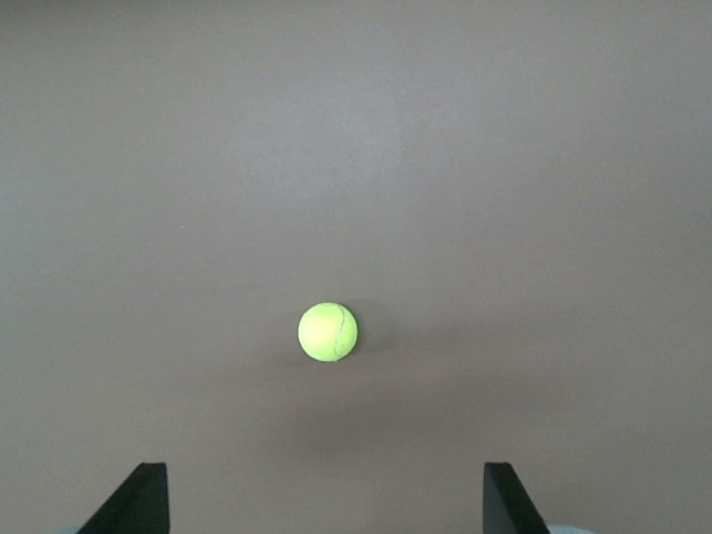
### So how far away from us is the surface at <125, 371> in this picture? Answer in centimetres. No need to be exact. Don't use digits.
Sixty-five centimetres.

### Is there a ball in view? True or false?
True.

